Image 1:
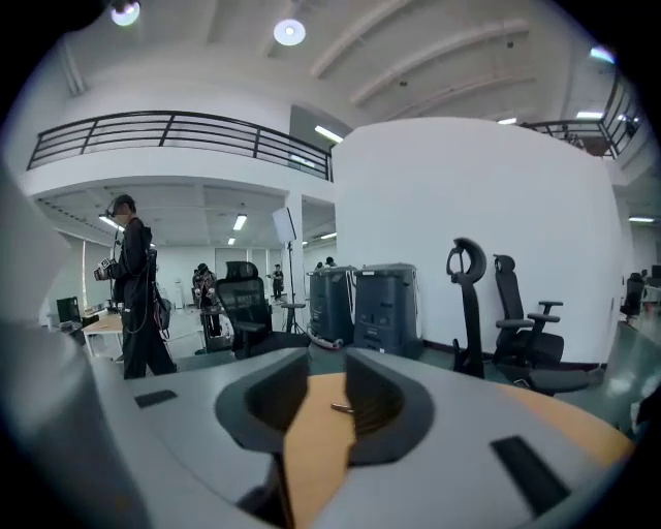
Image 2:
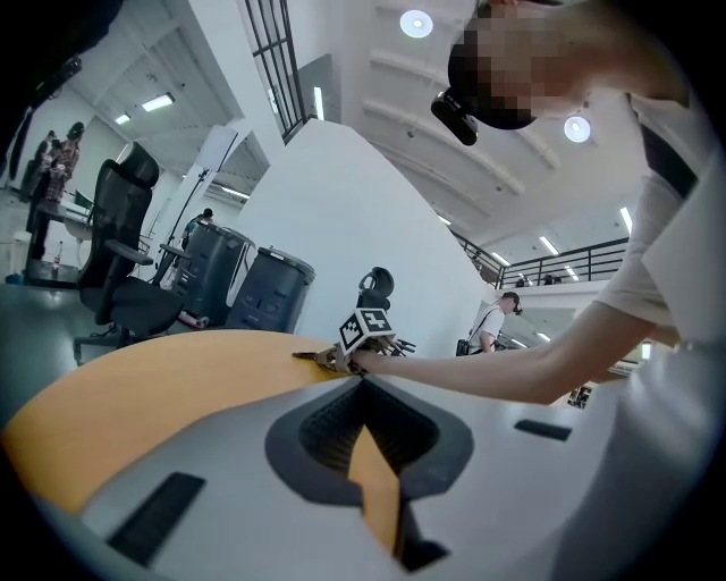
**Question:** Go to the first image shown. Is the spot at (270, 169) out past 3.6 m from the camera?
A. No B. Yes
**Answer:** A

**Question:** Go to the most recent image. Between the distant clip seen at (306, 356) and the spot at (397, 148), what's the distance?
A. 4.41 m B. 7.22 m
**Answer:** B

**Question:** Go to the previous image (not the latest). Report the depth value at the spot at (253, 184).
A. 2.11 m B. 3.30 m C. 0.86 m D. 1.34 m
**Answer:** A

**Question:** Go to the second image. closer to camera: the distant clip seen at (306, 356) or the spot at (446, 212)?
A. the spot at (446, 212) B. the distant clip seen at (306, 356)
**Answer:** B

